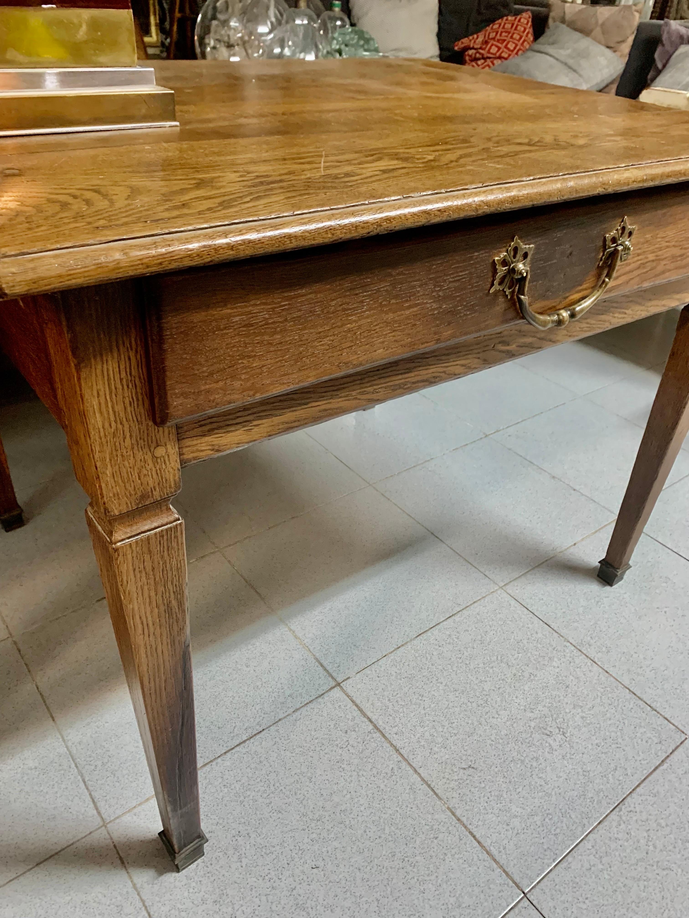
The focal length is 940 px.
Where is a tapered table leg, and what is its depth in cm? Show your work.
Location: (135, 531)
Endpoints: (89, 292), (190, 861)
Span in the image = √((190 − 89)² + (861 − 292)²) = 578 px
Real span ≈ 65.5 cm
Distance = focal length × real span / span in the image = 940 × 65.5 / 578 = 106.5 cm
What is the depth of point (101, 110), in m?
1.177
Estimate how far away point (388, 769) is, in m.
1.511
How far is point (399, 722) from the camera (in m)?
1.583
